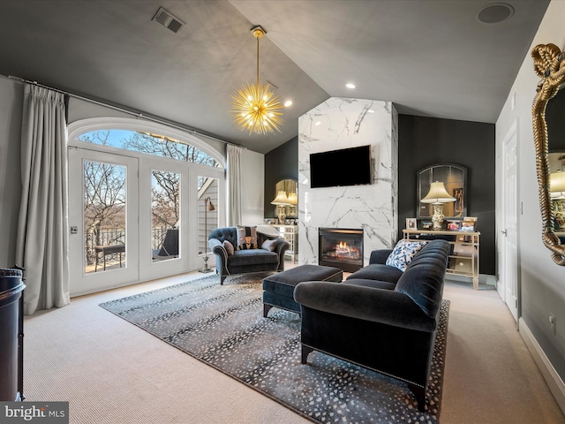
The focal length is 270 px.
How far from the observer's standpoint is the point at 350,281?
112 inches

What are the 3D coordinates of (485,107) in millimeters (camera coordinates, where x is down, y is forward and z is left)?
(-1455, 3705, -2830)

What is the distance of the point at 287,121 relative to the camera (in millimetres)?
5777

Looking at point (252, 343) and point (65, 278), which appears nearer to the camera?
point (252, 343)

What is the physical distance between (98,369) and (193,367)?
28.6 inches

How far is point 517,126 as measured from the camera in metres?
2.68

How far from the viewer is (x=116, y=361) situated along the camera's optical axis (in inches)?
85.0

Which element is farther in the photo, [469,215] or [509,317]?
[469,215]

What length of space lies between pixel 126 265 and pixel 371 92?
4878 millimetres

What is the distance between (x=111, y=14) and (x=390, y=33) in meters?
2.73

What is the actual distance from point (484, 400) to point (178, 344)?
2.34m

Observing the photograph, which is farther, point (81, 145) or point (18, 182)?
point (81, 145)

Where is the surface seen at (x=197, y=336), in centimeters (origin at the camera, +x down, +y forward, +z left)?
(119, 256, 82)

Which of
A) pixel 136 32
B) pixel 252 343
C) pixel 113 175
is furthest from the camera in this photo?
pixel 113 175

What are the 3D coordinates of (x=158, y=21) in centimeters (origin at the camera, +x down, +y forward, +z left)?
(-201, 281, 131)

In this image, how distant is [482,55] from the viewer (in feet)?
8.27

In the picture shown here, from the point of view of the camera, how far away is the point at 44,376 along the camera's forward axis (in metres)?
1.95

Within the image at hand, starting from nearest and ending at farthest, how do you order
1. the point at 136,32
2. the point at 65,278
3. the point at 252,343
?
1. the point at 252,343
2. the point at 136,32
3. the point at 65,278

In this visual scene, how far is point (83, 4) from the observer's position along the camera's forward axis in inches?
97.0

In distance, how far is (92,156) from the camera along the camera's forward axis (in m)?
3.88

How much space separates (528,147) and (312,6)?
7.64 feet

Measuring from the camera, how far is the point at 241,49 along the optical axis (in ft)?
11.7

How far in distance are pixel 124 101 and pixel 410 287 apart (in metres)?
4.45
